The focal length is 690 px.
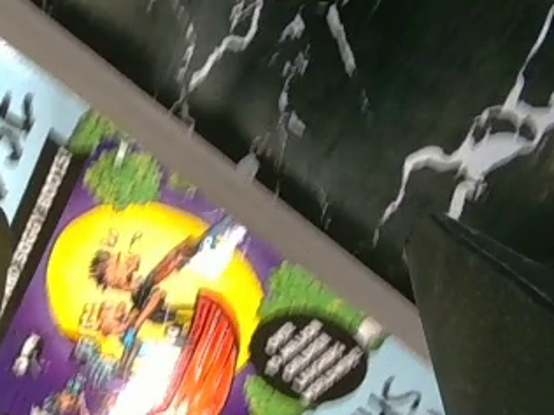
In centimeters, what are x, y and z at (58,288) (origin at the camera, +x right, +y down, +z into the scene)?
(-6.1, 2.3, 19.1)

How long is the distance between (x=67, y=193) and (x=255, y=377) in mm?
73

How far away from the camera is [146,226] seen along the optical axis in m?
0.177

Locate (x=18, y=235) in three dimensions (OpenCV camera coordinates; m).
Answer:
(-0.071, 0.008, 0.185)

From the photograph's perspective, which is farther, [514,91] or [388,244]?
[388,244]

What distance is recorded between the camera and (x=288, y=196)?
7.74 inches

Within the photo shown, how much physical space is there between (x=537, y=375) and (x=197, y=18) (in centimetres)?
12.2

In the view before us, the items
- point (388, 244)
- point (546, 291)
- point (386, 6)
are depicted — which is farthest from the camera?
point (388, 244)

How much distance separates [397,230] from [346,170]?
23mm

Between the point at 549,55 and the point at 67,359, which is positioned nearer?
the point at 549,55

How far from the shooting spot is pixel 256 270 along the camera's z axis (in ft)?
0.589

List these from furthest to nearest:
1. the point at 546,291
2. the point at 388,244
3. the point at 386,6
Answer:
the point at 388,244
the point at 386,6
the point at 546,291

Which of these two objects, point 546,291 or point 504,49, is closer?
point 546,291

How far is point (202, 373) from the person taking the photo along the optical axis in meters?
0.198

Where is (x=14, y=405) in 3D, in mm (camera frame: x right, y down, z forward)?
(-82, 62, 214)

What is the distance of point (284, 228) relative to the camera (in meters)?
0.186

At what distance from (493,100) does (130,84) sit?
0.314 ft

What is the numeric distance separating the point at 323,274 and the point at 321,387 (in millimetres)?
34

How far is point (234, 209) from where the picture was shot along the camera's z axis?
0.577ft

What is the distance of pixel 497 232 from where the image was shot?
19.5 cm

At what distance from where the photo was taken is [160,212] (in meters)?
0.175

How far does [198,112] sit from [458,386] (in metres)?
0.100

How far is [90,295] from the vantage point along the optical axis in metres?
0.191
